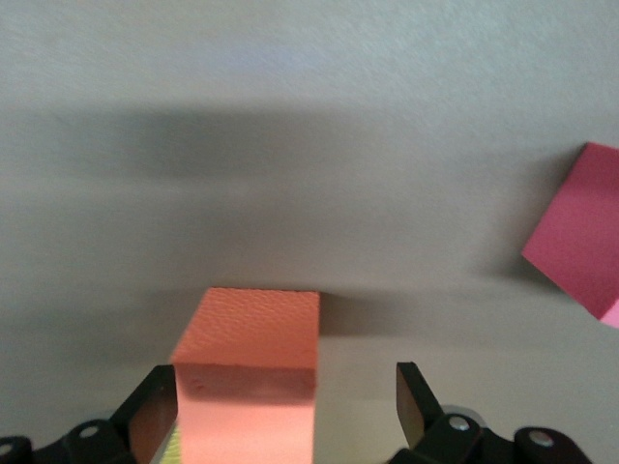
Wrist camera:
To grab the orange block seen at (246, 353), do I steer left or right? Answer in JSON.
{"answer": "left"}
